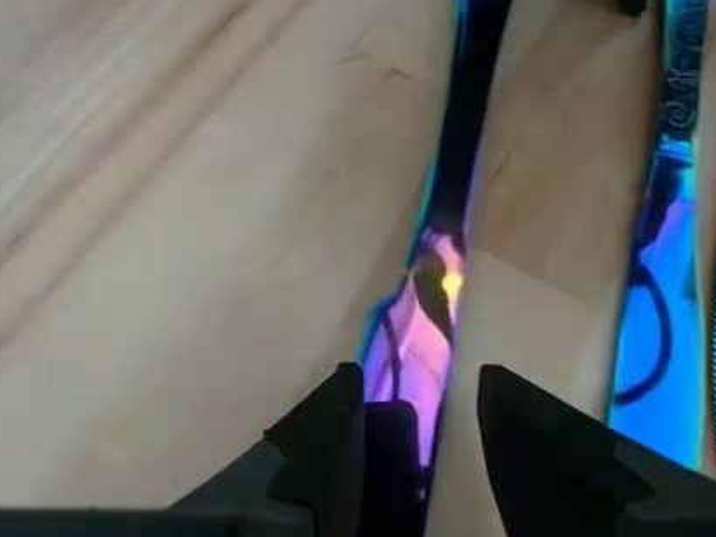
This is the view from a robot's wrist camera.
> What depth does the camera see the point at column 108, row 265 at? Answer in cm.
12.9 cm.
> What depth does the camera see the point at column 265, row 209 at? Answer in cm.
13.5 cm.
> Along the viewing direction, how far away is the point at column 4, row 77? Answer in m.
0.144 m.
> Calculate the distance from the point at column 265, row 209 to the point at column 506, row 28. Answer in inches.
3.3 in.
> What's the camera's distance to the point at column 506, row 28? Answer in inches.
6.1 in.
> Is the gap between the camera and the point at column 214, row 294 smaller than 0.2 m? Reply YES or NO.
YES.
